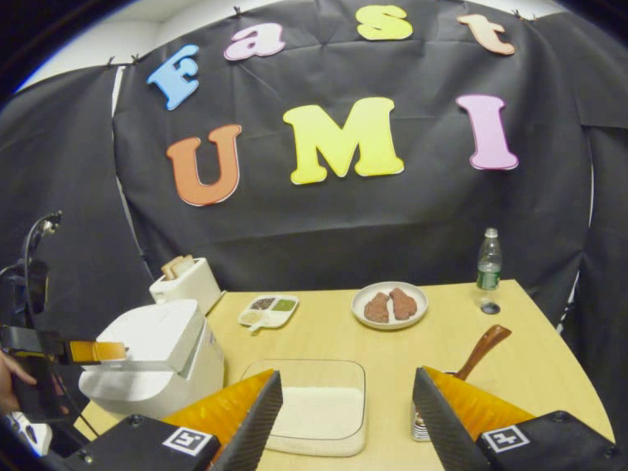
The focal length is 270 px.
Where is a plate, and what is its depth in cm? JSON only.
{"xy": [380, 287], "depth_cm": 77.5}
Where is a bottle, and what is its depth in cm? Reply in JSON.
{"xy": [491, 256], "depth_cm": 57.3}
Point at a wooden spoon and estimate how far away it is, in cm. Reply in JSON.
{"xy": [497, 333], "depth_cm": 28.4}
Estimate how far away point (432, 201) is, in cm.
77.8
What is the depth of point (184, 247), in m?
0.879
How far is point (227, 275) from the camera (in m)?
0.932
